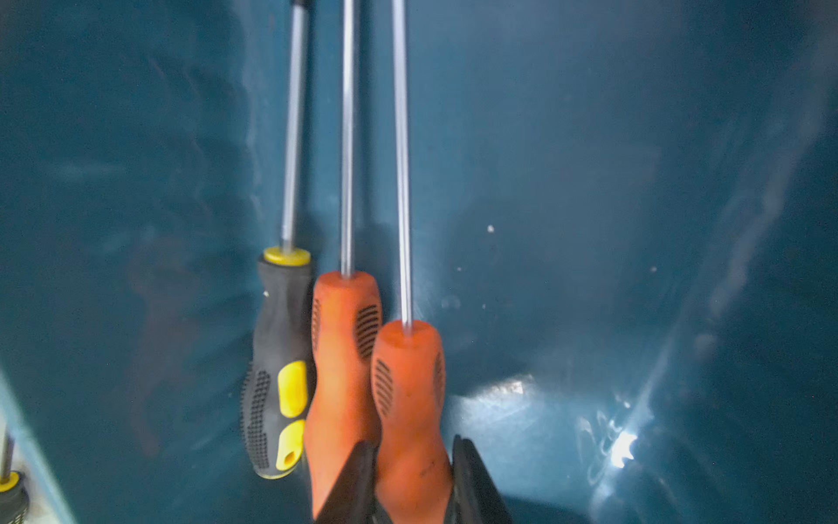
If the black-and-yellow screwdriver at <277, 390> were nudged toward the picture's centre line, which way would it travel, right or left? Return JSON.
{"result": "right"}
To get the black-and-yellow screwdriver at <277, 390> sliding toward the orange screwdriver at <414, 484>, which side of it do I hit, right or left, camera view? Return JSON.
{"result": "left"}
